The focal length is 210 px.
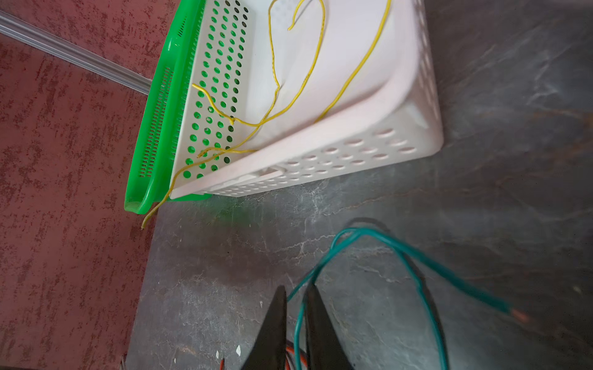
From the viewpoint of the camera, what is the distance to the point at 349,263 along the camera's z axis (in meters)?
0.15

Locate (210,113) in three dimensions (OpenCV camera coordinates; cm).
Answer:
(-11.0, -8.4, 27.7)

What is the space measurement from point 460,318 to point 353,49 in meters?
0.19

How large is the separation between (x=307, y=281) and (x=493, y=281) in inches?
4.61

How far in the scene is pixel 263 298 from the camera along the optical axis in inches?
8.19

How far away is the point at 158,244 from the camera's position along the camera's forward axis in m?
0.54

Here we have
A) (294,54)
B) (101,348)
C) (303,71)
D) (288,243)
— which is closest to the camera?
(288,243)

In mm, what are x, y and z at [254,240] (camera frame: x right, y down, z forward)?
(-43, 63, 238)

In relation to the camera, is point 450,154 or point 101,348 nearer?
point 450,154

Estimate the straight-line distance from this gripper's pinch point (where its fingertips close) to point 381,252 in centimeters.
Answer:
7.1

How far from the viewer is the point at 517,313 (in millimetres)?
90

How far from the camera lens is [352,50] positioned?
0.18 meters

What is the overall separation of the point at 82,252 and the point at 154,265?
19.6cm

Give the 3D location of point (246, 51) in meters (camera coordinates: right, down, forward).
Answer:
(-0.074, -0.193, 0.332)

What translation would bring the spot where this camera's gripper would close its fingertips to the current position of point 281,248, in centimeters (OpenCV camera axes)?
(-1.1, 1.1, 10.9)

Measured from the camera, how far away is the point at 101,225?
1.854 feet

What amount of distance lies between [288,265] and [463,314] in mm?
127

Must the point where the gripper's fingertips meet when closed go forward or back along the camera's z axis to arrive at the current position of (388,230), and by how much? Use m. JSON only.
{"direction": "forward", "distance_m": 0.040}

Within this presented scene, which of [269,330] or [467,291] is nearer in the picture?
[269,330]

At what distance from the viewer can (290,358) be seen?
17.0 cm

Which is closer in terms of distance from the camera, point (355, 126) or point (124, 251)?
point (355, 126)

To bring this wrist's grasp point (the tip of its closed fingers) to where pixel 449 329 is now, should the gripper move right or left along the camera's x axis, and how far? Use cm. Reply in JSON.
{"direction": "right", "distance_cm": 7.9}

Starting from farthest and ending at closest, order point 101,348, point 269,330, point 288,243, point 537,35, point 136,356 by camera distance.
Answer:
point 101,348 > point 136,356 > point 288,243 > point 537,35 > point 269,330

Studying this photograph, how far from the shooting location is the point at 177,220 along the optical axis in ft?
1.52

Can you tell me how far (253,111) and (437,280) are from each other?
0.877 ft

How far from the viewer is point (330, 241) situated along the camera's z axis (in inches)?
6.51

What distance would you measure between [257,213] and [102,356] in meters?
0.68
